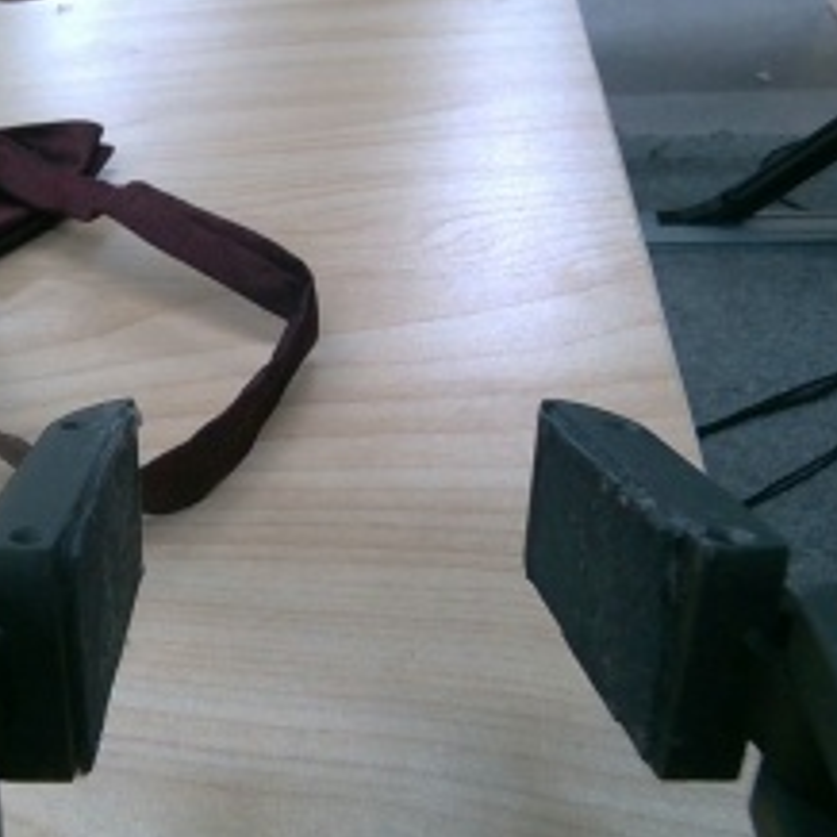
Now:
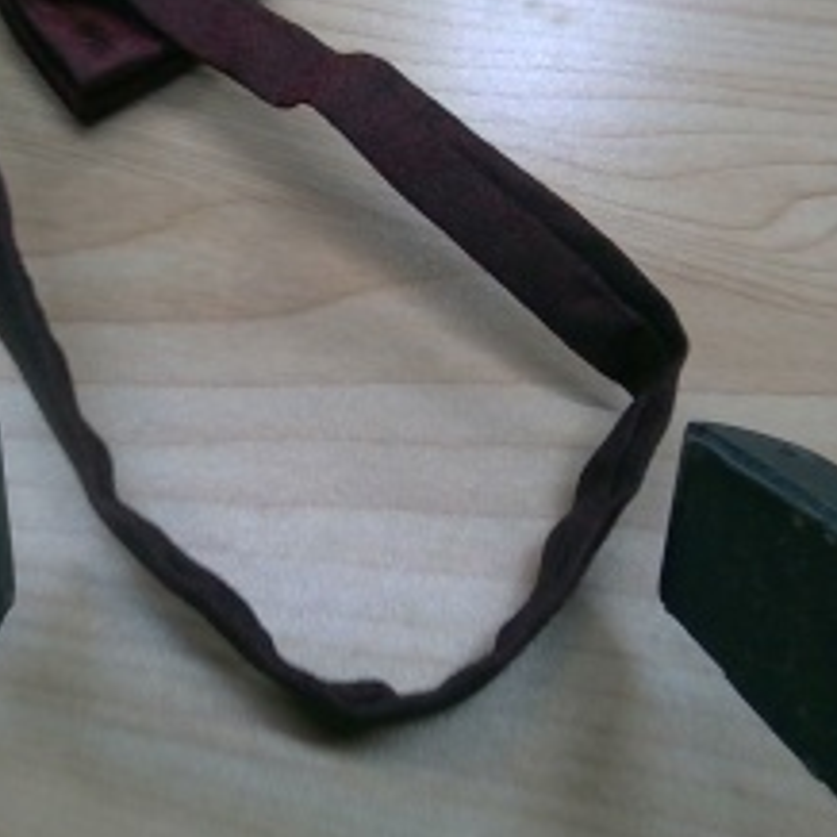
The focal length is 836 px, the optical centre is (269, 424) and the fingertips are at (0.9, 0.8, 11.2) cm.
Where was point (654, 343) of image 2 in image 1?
[297, 285]
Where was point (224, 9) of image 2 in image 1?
[59, 182]
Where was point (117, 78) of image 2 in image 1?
out of view
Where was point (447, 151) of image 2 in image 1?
[178, 216]
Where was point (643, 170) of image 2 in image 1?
[336, 227]
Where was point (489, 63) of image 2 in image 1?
[240, 193]
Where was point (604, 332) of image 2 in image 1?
[274, 290]
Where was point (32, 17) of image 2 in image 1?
out of view
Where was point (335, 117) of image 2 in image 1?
[118, 215]
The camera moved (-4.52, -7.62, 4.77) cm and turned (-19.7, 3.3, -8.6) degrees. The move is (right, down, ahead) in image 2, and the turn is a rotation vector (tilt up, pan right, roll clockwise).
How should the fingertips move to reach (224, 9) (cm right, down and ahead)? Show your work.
Match in image 1: (59, 182)
Lens distortion: small
With the camera's turn undone = (59, 182) rotated by (19.7, -3.3, 8.6) degrees = (32, -229)
Shift in y = -229 - 9 = -238 px
Pixels from centre = -229 - 424 = -653 px
Depth = (focal length · move down - pixels from centre · move ahead) / shift = (836 · (-7.62) - (-653) · 4.77) / (-238) = (-6370.32 - (-3114.81)) / (-238) = -3255.51 / (-238) = 13.7 cm
Right of the camera = (x - centre x) · depth / focal length = (224 - 269) · 13.7 / 836 = -0.7 cm
Down from the camera = (y - centre y) · depth / focal length = (9 - 424) · 13.7 / 836 = -6.8 cm
From the fingertips = (right, down, depth) - fingertips = (-0.7, -6.8, 13.7) - (0.9, 0.8, 11.2) = (-1.6, -7.6, 2.5) cm
Between the fingers? no
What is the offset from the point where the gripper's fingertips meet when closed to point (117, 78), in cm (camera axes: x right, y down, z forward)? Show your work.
Match in image 1: out of view, so can't triangulate
Estimated depth ≈ 14.1 cm
Right of the camera = (x - centre x) · depth / focal length = (117 - 269) · 14.1 / 836 = -2.6 cm
Down from the camera = (y - centre y) · depth / focal length = (78 - 424) · 14.1 / 836 = -5.8 cm
From the fingertips = (right, down, depth) - fingertips = (-2.6, -5.8, 14.1) - (0.9, 0.8, 11.2) = (-3.5, -6.6, 2.9) cm
Between the fingers? no
